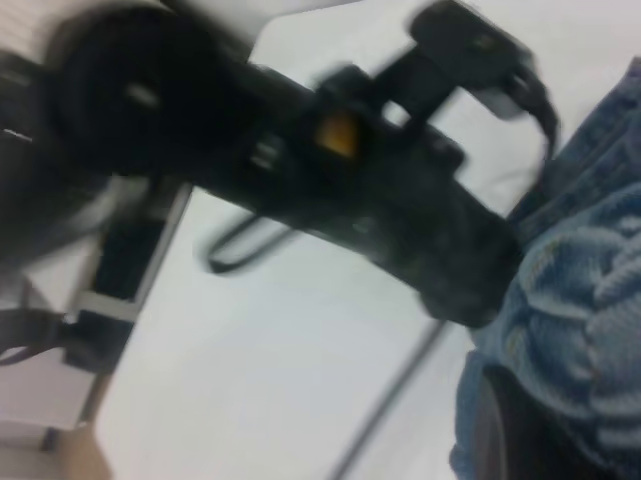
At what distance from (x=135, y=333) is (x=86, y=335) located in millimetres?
1387

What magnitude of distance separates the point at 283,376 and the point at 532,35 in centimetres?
34.0

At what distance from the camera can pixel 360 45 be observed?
0.624 m

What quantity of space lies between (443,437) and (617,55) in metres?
0.265

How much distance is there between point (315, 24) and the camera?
0.715 m

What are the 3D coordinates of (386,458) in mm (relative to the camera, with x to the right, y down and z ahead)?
(49, 147, 422)

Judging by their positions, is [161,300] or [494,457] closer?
[494,457]

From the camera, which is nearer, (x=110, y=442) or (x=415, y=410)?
(x=415, y=410)

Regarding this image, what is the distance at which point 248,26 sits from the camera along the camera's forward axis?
2.804 ft

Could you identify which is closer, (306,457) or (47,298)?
(306,457)

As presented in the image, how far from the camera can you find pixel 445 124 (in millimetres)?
488

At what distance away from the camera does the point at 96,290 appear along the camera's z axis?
1601 mm

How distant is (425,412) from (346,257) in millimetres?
163

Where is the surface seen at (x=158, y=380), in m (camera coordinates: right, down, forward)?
(-0.186, 0.161, 0.728)

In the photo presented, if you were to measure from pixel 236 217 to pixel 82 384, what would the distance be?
2.415 metres

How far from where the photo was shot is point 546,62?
427 millimetres

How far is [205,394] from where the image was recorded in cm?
63.3

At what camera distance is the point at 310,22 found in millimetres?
726

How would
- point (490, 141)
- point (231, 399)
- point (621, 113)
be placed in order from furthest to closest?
point (231, 399) → point (490, 141) → point (621, 113)

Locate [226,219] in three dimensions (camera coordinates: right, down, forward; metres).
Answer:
(-0.105, -0.031, 0.726)

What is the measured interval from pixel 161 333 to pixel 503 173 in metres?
0.494

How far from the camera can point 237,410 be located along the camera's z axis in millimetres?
578

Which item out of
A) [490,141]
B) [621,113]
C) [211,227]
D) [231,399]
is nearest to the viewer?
[621,113]
